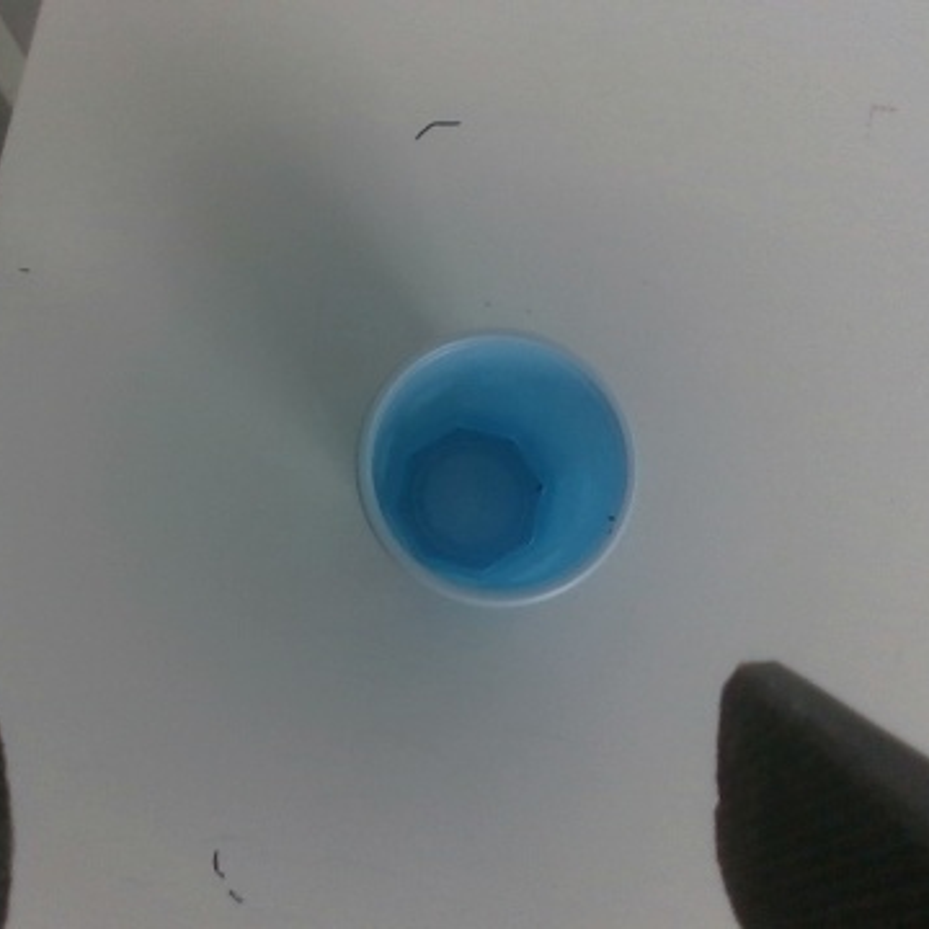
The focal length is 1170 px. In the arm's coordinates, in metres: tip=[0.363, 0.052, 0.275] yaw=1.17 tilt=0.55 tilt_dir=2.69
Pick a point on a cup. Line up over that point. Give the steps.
Cup: pixel (501, 465)
Where the gripper would land: (334, 713)
Offset right in the image ≈ 0.057 m
Offset up in the image ≈ 0.077 m
Image right, in the arm's axes = (cos(yaw), sin(yaw)) = (cos(1.17), sin(1.17)) = (0.390, 0.921)
Image up, in the arm's axes = (-sin(yaw), cos(yaw)) = (-0.921, 0.390)
Move = offset right × image right + offset up × image up = 0.057 × (0.390, 0.921) + 0.077 × (-0.921, 0.390) = (-0.049, 0.083) m
Goal = tip + move = (0.363, 0.052) + (-0.049, 0.083) = (0.314, 0.135) m
Length of the move = √((-0.049)² + 0.083²) = 0.096 m
Lined up to begin with (within 0.02 m)? 0.096 ≥ 0.02, so no
